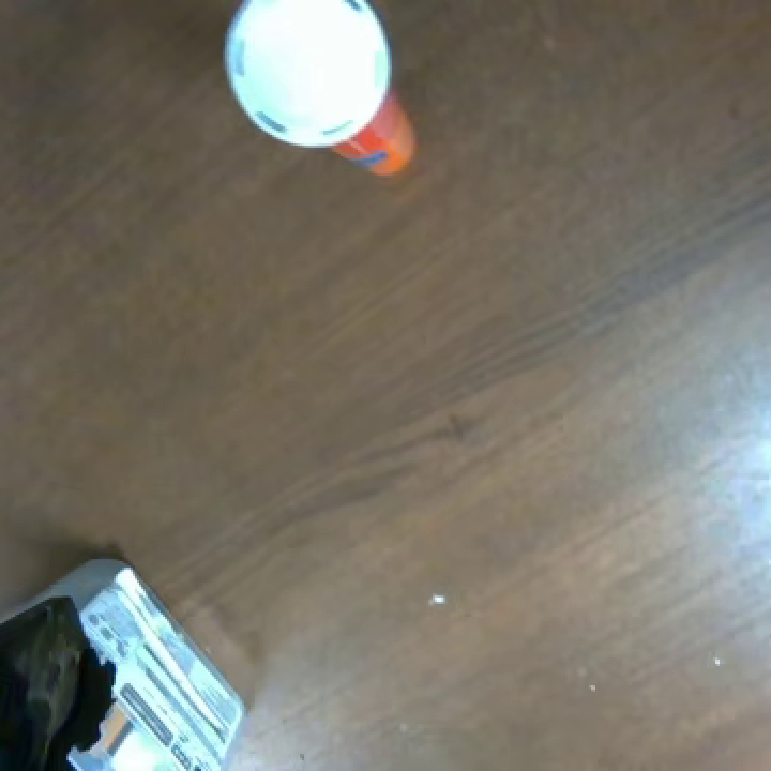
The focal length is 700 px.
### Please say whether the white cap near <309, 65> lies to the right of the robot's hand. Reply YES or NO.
NO

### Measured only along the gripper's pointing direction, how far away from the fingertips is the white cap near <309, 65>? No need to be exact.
Close to 0.09 metres.

